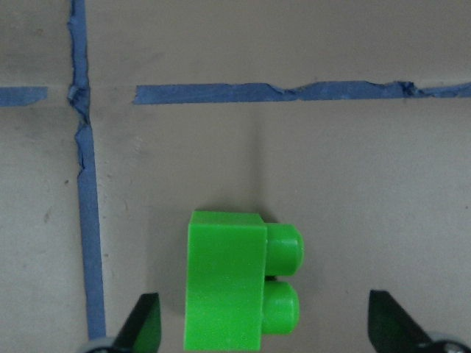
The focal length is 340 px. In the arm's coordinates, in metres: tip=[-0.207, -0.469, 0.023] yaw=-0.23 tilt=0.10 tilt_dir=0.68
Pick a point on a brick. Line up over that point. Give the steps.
Brick: at (227, 290)
Where the gripper would land: (261, 296)
Gap right in the picture ≈ -0.015 m
Gap up in the picture ≈ 0.004 m
Picture right, in the arm's axes = (cos(yaw), sin(yaw)) = (cos(-0.23), sin(-0.23)) = (0.974, -0.228)
Picture up, in the arm's axes = (-sin(yaw), cos(yaw)) = (0.228, 0.974)
Move = gap right * picture right + gap up * picture up = -0.015 * (0.974, -0.228) + 0.004 * (0.228, 0.974) = (-0.014, 0.007) m
New position = tip + move = (-0.207, -0.469) + (-0.014, 0.007) = (-0.221, -0.462) m
Distance to move = sqrt((-0.014)^2 + 0.007^2) = 0.016 m
Lined up before the move (within 0.02 m)? 0.016 < 0.02, so yes
